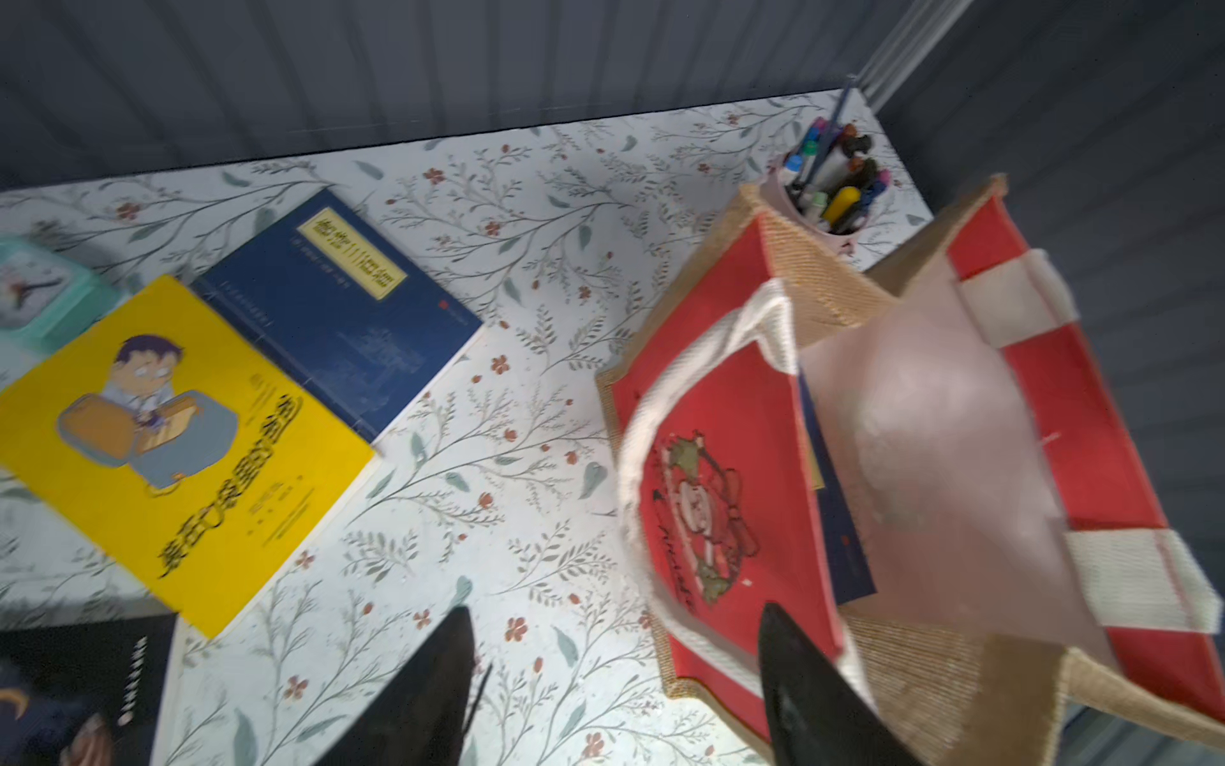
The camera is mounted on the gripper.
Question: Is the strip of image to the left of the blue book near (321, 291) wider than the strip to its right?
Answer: no

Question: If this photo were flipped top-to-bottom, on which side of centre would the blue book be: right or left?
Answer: left

